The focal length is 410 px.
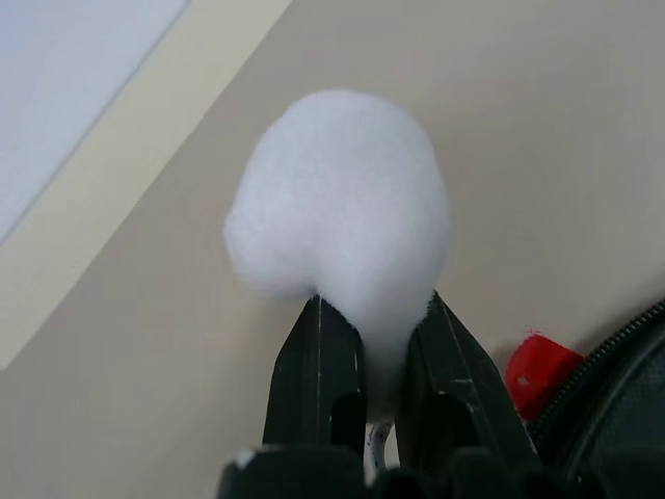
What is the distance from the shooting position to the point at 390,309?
66 millimetres

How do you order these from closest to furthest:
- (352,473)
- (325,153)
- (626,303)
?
1. (352,473)
2. (325,153)
3. (626,303)

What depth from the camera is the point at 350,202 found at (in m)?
0.07

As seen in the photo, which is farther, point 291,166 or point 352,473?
point 291,166

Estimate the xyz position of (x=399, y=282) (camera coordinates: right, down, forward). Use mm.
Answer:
(11, 5, 66)

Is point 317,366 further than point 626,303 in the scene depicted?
No

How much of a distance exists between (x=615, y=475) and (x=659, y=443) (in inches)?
3.37

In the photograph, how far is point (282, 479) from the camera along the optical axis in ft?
0.16

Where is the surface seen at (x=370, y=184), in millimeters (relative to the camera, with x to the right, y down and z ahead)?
(6, -11, 68)

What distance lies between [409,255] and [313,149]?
0.082ft

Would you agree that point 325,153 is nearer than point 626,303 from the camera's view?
Yes

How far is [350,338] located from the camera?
6.5 centimetres

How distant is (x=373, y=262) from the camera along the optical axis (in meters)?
0.07

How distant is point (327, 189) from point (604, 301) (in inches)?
4.30

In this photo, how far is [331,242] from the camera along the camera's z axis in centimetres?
6.8

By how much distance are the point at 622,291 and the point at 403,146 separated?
0.334ft

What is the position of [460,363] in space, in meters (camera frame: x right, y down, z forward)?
(0.020, 0.018, 0.065)

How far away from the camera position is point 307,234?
0.07 metres

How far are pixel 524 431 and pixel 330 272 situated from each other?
38 mm

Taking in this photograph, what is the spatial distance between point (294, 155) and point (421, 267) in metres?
0.03

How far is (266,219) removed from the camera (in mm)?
73

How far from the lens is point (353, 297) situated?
2.62 inches

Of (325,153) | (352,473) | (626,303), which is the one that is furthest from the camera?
(626,303)
